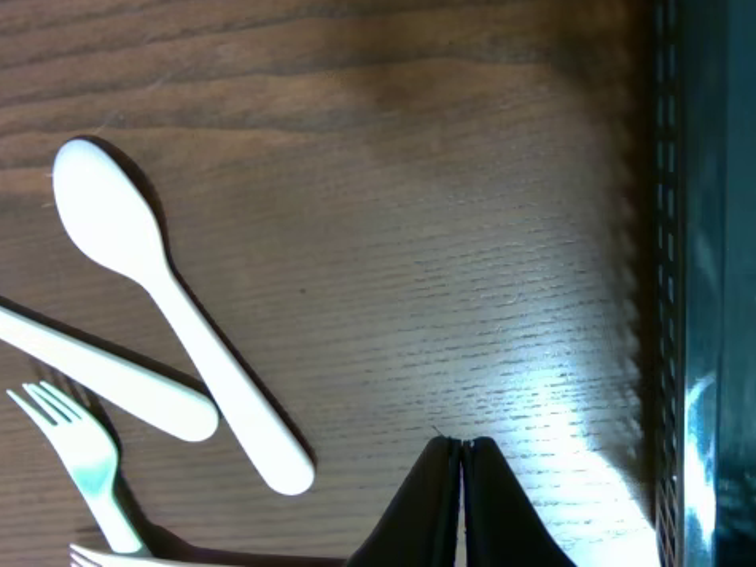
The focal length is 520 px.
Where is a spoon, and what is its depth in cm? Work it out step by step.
Location: (107, 217)
Edges: (58, 153), (308, 487)
Span in the image = sqrt((308 - 58)**2 + (487 - 153)**2) = 417 px
Physical span ~ 16.0 cm
Depth = focal length * physical span / span in the image = 520 * 16.0 / 417 = 20.0 cm
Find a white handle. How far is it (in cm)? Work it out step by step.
Location: (280, 461)
Edges: (156, 281), (303, 492)
Span in the image = sqrt((303 - 156)**2 + (492 - 281)**2) = 257 px
Physical span ~ 10.4 cm
Depth = focal length * physical span / span in the image = 520 * 10.4 / 257 = 21.0 cm
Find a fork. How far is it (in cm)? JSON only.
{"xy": [78, 438], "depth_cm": 21.8}
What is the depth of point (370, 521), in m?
0.063
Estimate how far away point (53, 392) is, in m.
0.214
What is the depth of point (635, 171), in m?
0.176
